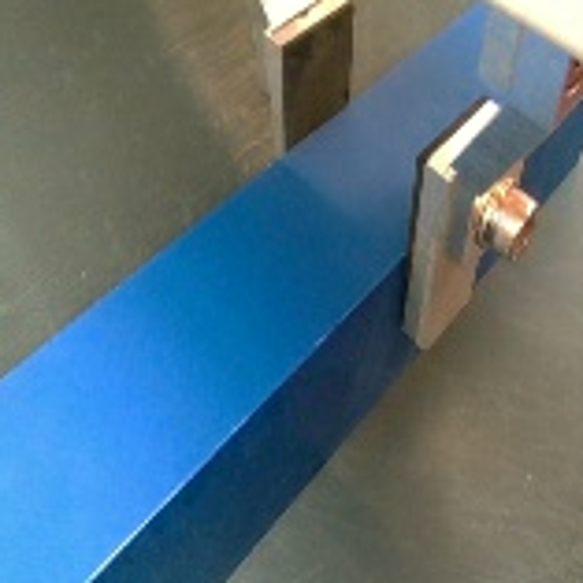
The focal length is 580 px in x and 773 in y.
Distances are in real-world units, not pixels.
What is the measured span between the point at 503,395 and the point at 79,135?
0.393 ft

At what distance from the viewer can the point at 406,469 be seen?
13.7 cm

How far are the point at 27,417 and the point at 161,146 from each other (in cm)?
6.9

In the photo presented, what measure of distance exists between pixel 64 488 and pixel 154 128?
0.081 m

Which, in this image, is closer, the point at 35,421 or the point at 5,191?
the point at 35,421

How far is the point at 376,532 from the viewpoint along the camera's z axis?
0.422 feet

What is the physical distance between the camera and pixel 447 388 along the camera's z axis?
0.149m

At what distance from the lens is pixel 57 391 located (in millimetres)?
124

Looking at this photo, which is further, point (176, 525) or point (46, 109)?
point (46, 109)

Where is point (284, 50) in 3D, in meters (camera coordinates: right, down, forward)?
(-0.002, -0.046, 0.153)

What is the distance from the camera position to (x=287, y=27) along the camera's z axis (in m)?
0.155

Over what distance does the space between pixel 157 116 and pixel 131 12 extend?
21 millimetres

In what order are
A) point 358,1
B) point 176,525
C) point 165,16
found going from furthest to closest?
point 358,1, point 165,16, point 176,525

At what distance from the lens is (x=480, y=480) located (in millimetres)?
134

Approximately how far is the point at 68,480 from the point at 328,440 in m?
0.056

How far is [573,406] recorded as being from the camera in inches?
5.67

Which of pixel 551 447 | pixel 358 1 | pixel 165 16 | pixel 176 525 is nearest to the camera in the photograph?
pixel 176 525

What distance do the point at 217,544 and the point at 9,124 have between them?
9.0 centimetres

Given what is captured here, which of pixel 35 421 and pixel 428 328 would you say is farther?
pixel 428 328

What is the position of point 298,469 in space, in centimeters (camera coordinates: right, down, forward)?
(0.2, 3.0, 13.0)

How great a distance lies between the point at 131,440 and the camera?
11.7cm

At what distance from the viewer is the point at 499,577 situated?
0.397 feet

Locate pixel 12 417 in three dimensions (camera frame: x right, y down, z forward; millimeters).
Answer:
(-56, 19, 120)
